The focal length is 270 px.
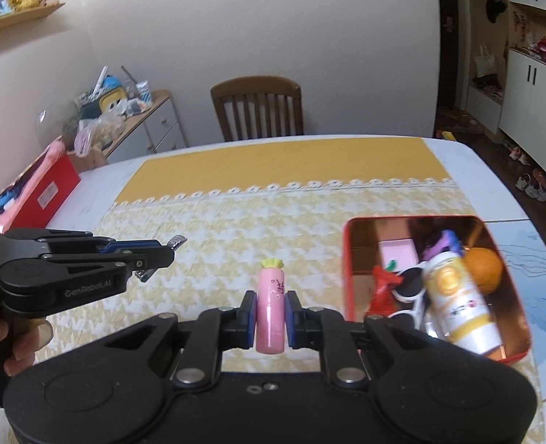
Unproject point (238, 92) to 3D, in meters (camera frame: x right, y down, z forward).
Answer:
(-0.151, -0.574, 1.100)

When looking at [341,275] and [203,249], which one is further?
[203,249]

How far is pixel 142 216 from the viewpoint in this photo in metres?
0.472

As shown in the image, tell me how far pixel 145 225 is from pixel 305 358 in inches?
13.91

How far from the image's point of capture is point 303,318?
101 millimetres

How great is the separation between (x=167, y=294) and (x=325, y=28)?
115.4 cm

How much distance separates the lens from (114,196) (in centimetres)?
55.2

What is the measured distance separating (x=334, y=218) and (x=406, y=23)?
1.103 metres

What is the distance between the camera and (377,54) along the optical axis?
0.977 m

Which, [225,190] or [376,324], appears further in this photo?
[225,190]

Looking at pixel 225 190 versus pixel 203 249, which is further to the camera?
pixel 225 190

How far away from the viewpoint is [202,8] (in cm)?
87.2

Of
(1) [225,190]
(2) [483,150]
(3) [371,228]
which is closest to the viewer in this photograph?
(3) [371,228]

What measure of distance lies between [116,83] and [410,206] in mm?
1273

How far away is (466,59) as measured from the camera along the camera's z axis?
1.919 m

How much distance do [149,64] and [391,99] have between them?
116.1 cm

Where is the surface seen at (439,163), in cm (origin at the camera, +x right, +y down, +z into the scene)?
(33.0, -11.9, 45.8)

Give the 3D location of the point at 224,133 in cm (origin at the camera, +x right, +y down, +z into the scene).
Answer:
(-23.7, -43.7, 127.3)

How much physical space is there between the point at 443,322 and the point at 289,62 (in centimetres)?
116.5

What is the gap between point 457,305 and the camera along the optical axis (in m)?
0.185

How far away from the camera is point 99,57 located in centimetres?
97.5

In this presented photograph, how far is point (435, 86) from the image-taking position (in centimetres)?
103.3

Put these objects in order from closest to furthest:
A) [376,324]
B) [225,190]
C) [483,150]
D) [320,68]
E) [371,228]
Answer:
1. [376,324]
2. [371,228]
3. [225,190]
4. [320,68]
5. [483,150]
